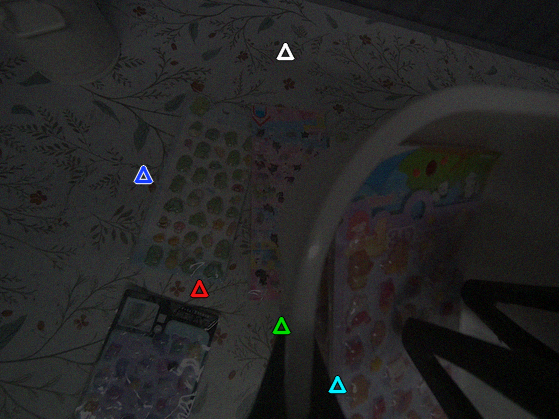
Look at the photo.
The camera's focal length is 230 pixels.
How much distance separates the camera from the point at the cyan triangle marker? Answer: Approx. 111 mm
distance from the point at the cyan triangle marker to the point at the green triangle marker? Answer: Approx. 141 mm
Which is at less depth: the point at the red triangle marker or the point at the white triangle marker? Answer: The point at the red triangle marker
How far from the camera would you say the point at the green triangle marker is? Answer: Approx. 246 mm
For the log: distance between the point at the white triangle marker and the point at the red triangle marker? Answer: Approx. 306 mm
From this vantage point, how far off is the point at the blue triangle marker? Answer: Approx. 270 mm
